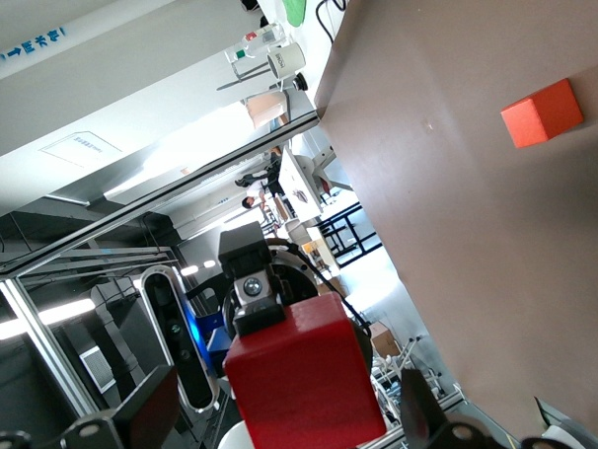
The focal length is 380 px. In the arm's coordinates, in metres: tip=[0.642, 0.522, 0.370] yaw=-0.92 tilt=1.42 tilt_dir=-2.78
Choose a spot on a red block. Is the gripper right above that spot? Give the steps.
Red block: at (549, 112)
Spot straight below the gripper: (293, 377)
Gap right in the image: about -0.081 m, after correcting for the viewing angle (in raw pixels, the point is right of the landing spot)
Gap up in the image: about -0.177 m, after correcting for the viewing angle (in raw pixels, the point is above the landing spot)
Image right, in the arm's axes = (cos(yaw), sin(yaw)) = (cos(-0.92), sin(-0.92)) = (0.606, -0.796)
Image up, in the arm's axes = (-sin(yaw), cos(yaw)) = (0.796, 0.606)
Move = gap right * image right + gap up * image up = -0.081 * (0.606, -0.796) + (-0.177) * (0.796, 0.606) = (-0.190, -0.043) m
Target = tip + move = (0.642, 0.522) + (-0.190, -0.043) = (0.452, 0.479) m
Distance to move = sqrt((-0.190)^2 + (-0.043)^2) = 0.195 m
Lined up (within 0.02 m)? 0.195 >= 0.02, so no
